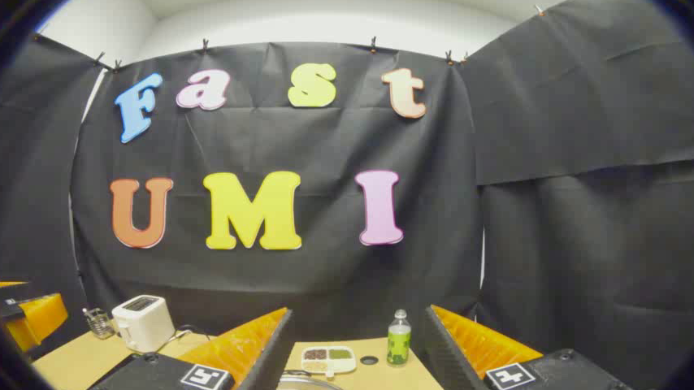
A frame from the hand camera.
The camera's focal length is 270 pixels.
real distance the surface at (x=313, y=343) to the surface at (x=320, y=53) (mm) ... 1388
measured depth of the surface at (x=468, y=168) (mm) ... 1048
depth of the surface at (x=320, y=53) (mm) ... 1095
lens-to-surface at (x=283, y=106) distance (mm) ... 1014
d(the surface at (x=310, y=83), the surface at (x=466, y=157)) (mm) ... 775
nearer to lens (the surface at (x=313, y=343) / the surface at (x=466, y=157)) ... surface at (x=313, y=343)
